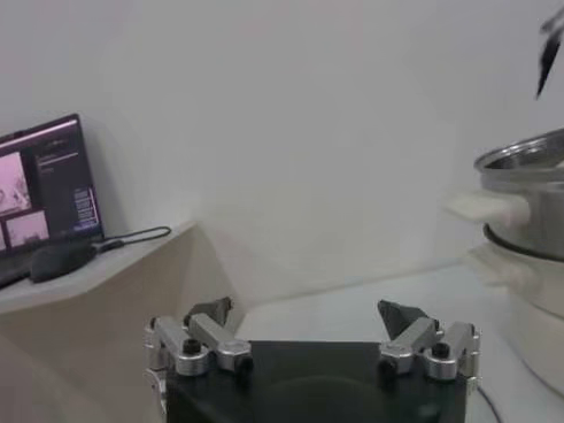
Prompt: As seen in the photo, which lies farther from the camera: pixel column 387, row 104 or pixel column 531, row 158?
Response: Pixel column 387, row 104, by depth.

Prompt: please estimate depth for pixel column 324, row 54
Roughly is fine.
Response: About 69 cm from the camera.

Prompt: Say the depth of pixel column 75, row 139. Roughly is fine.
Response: Around 78 cm.

